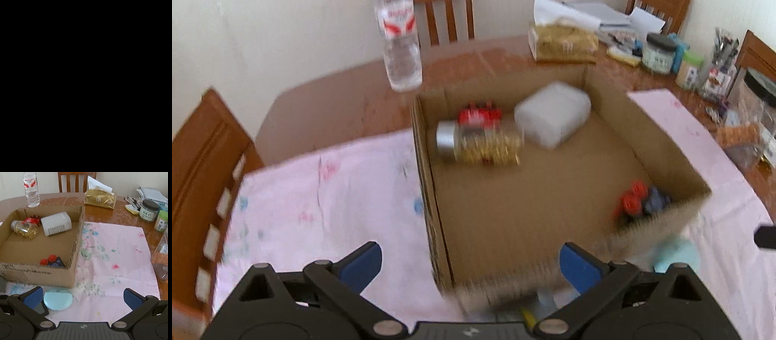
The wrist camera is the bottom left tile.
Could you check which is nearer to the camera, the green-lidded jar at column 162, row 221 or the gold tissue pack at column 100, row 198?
green-lidded jar

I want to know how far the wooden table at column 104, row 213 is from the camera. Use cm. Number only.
47.3

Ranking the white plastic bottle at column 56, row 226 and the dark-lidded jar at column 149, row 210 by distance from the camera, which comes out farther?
dark-lidded jar

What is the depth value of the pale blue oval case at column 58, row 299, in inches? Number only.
9.1

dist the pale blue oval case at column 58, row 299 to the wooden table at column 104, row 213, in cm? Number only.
38.1

